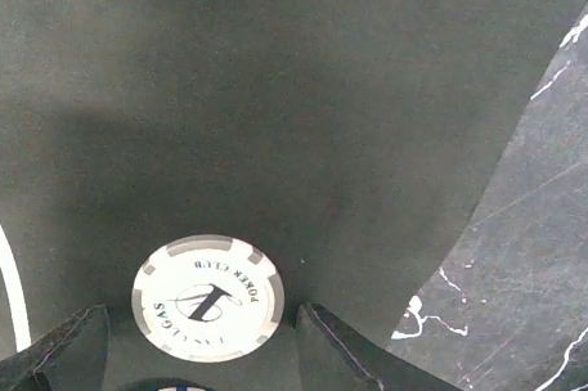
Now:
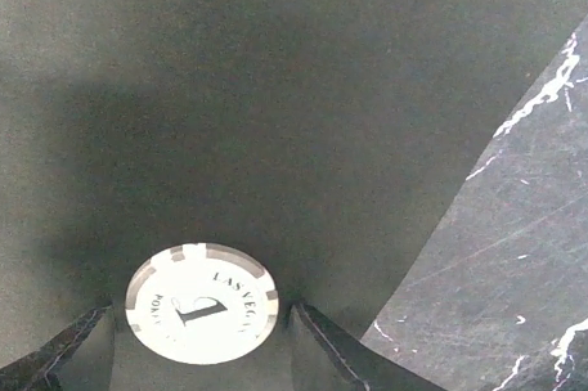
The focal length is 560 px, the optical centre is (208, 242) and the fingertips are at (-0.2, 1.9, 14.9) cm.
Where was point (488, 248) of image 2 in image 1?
[559, 176]
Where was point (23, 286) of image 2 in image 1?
[66, 246]
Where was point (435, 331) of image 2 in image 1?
[505, 276]
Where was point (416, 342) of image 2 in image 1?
[484, 291]
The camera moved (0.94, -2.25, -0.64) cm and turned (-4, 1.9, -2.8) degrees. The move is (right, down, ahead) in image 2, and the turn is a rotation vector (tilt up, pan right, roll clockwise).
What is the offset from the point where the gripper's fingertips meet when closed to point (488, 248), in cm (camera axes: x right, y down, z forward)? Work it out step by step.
In image 1: (559, 176)
Lens distortion: small
Without the rotation = (559, 176) rotated by (4, -1.9, 2.8) degrees = (541, 154)
Shift in y = 154 − 248 = -94 px
Pixels from centre = 154 − 242 = -88 px
Depth = (focal length × move down − pixels from centre × move ahead) / shift = (560 × (-2.25) − (-88) × (-0.64)) / (-94) = (-1260 − 56.32) / (-94) = -1316.32 / (-94) = 14.0 cm
Right of the camera = (x − centre x) × depth / focal length = (488 − 208) × 14.0 / 560 = 7.0 cm
Down from the camera = (y − centre y) × depth / focal length = (248 − 242) × 14.0 / 560 = 0.1 cm
From the fingertips = (right, down, depth) − fingertips = (7.0, 0.1, 14.0) − (-0.2, 1.9, 14.9) = (7.2, -1.8, -0.9) cm
Between the fingers? no
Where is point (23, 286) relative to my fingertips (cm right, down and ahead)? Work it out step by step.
In image 1: (66, 246)
Lens distortion: small
Without the rotation = (66, 246) rotated by (4, -1.9, 2.8) degrees = (47, 199)
Shift in y = 199 − 286 = -87 px
Pixels from centre = 199 − 242 = -43 px
Depth = (focal length × move down − pixels from centre × move ahead) / shift = (560 × (-2.25) − (-43) × (-0.64)) / (-87) = (-1260 − 27.52) / (-87) = -1287.52 / (-87) = 14.8 cm
Right of the camera = (x − centre x) × depth / focal length = (23 − 208) × 14.8 / 560 = -4.9 cm
Down from the camera = (y − centre y) × depth / focal length = (286 − 242) × 14.8 / 560 = 1.2 cm
From the fingertips = (right, down, depth) − fingertips = (-4.9, 1.2, 14.8) − (-0.2, 1.9, 14.9) = (-4.7, -0.7, -0.1) cm
Between the fingers? maybe
